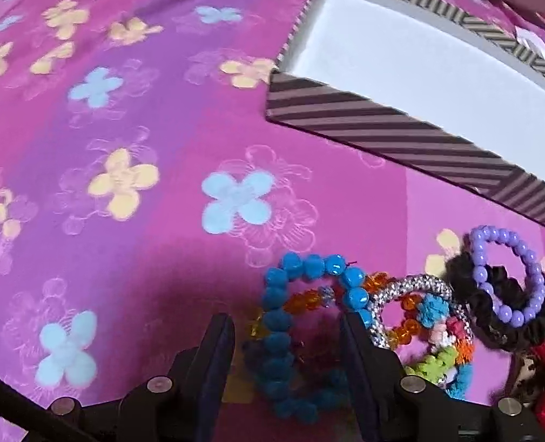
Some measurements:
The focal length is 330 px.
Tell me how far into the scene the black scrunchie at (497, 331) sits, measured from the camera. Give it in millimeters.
127
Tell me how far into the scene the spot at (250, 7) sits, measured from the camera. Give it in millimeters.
258
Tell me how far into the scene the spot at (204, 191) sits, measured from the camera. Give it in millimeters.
165
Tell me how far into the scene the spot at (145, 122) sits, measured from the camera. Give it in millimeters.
181
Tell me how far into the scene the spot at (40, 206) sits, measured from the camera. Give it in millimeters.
150
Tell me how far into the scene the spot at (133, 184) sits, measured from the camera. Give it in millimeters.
162
